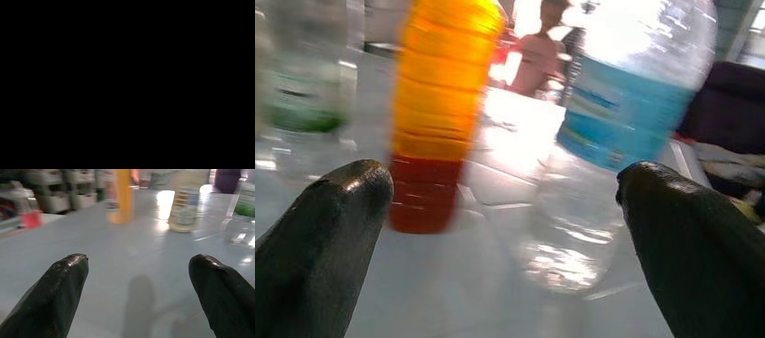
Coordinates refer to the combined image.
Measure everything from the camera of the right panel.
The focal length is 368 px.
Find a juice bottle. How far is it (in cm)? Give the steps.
Position in the image: (436, 95)
Opposite edges: (397, 77), (483, 100)
Span in pixels = √((483 - 397)² + (100 - 77)²) = 89 px
True span ≈ 5.4 cm
Distance = focal length · true span / span in pixels = 368 · 5.4 / 89 = 22.3 cm
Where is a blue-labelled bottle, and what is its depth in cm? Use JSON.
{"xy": [620, 121], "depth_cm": 18.6}
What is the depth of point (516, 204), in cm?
32.8
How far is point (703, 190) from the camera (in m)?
0.07
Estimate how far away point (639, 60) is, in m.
0.18
